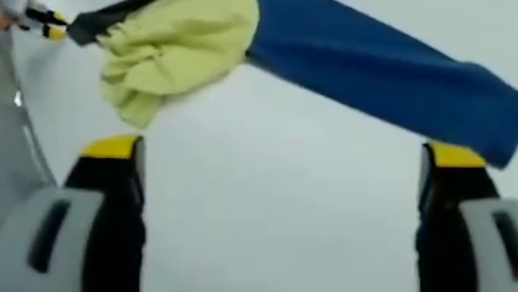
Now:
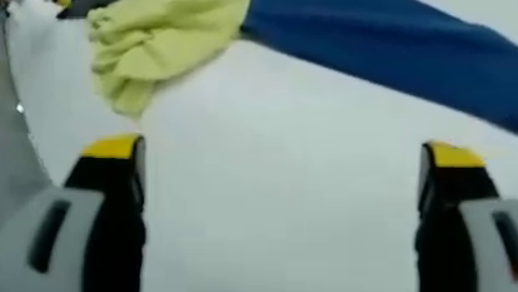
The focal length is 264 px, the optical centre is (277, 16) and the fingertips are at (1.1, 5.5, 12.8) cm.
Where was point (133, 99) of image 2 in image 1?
[140, 111]
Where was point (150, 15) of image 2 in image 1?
[160, 32]
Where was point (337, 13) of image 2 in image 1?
[338, 45]
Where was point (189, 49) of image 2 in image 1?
[196, 68]
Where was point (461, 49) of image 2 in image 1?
[451, 86]
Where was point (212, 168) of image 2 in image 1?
[211, 180]
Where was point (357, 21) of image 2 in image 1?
[356, 54]
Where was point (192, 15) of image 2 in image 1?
[200, 35]
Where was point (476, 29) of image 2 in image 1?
[466, 66]
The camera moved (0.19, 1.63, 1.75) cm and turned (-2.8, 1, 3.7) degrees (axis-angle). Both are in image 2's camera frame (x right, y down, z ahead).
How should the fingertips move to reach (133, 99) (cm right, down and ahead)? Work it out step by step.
In image 1: (140, 111)
Lens distortion: too large to triangulate
Depth by eye ≈ 25.3 cm
Right of the camera ≈ -16.2 cm
Down from the camera ≈ 9.2 cm
Offset = (right, down, depth) - fingertips = (-16.2, 9.2, 25.3) - (1.1, 5.5, 12.8) = (-17.3, 3.7, 12.5) cm
Between the fingers? no
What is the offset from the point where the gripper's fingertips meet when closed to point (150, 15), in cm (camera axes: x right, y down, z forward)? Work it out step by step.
In image 1: (160, 32)
Lens distortion: too large to triangulate
Depth by eye ≈ 30.7 cm
Right of the camera ≈ -16.1 cm
Down from the camera ≈ -0.2 cm
Offset = (right, down, depth) - fingertips = (-16.1, -0.2, 30.7) - (1.1, 5.5, 12.8) = (-17.2, -5.7, 17.9) cm
Between the fingers? no
